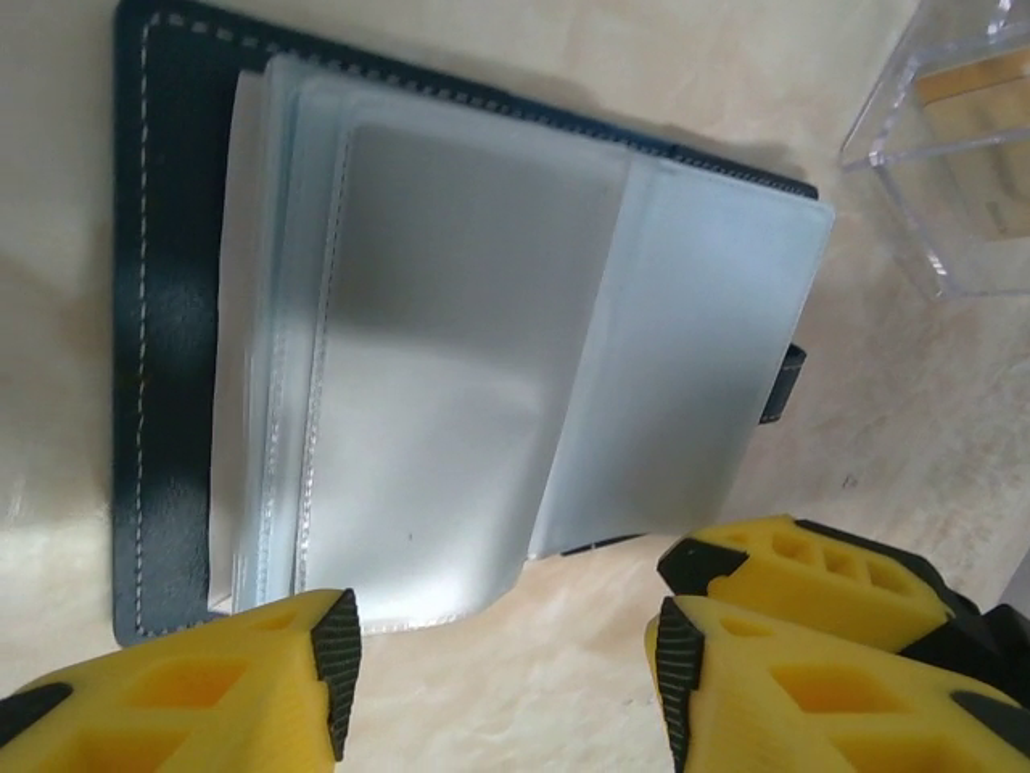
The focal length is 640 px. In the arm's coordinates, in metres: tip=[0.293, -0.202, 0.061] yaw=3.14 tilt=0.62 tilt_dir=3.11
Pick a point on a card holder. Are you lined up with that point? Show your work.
Card holder: pixel (469, 356)
Spot straight below the gripper: (400, 503)
Error right in the image ≈ 0.016 m
Error up in the image ≈ 0.027 m
Image right, in the arm's axes = (cos(yaw), sin(yaw)) = (cos(3.14), sin(3.14)) = (-1.000, 0.002)
Image up, in the arm's axes = (-sin(yaw), cos(yaw)) = (-0.002, -1.000)
Move = error right × image right + error up × image up = 0.016 × (-1.000, 0.002) + 0.027 × (-0.002, -1.000) = (-0.016, -0.027) m
New position = tip + move = (0.293, -0.202) + (-0.016, -0.027) = (0.277, -0.229) m
Length of the move = √((-0.016)² + (-0.027)²) = 0.031 m
Lined up (within 0.02 m)? 0.031 ≥ 0.02, so no
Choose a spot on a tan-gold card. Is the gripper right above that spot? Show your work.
Tan-gold card: pixel (974, 97)
Spot straight below the gripper: (400, 503)
Error right in the image ≈ 0.171 m
Error up in the image ≈ 0.067 m
Image right, in the arm's axes = (cos(yaw), sin(yaw)) = (cos(3.14), sin(3.14)) = (-1.000, 0.002)
Image up, in the arm's axes = (-sin(yaw), cos(yaw)) = (-0.002, -1.000)
Move = error right × image right + error up × image up = 0.171 × (-1.000, 0.002) + 0.067 × (-0.002, -1.000) = (-0.171, -0.067) m
New position = tip + move = (0.293, -0.202) + (-0.171, -0.067) = (0.122, -0.269) m
Length of the move = √((-0.171)² + (-0.067)²) = 0.184 m
Lined up (within 0.02 m)? 0.184 ≥ 0.02, so no
